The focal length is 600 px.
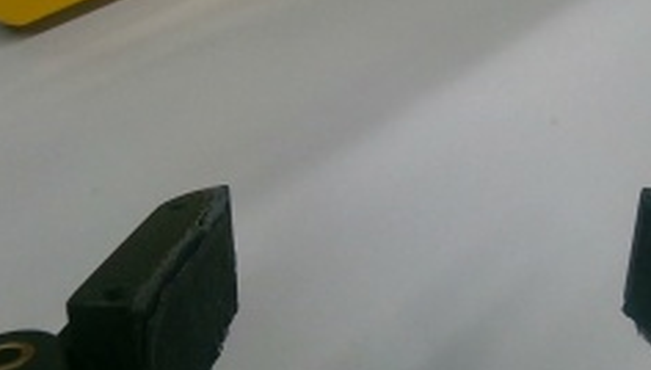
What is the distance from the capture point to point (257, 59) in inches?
9.55

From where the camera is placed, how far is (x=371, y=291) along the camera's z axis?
0.612 feet

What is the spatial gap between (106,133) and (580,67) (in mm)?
185

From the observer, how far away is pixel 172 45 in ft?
0.814

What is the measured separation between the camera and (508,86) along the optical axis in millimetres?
231

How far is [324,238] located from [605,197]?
0.099m

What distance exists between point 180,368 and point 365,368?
0.104 m

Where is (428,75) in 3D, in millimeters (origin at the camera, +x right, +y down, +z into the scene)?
(41, -43, 235)

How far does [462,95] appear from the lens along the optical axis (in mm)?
229

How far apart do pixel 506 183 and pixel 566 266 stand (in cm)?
3.6

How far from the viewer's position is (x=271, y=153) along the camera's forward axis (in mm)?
217

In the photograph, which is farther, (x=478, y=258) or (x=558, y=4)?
(x=558, y=4)

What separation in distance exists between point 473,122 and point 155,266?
16.7 cm

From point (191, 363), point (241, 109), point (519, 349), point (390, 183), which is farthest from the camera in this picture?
point (241, 109)

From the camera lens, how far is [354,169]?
21.2 cm

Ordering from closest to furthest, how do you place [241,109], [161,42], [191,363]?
1. [191,363]
2. [241,109]
3. [161,42]

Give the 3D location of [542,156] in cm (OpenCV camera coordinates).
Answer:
(7.9, -1.1, 21.2)

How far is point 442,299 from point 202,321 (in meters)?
0.113

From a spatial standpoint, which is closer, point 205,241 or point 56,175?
point 205,241

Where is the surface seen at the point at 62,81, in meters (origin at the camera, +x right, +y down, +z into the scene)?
(-0.100, -0.040, 0.239)

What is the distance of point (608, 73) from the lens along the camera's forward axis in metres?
0.233

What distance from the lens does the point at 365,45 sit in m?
0.245
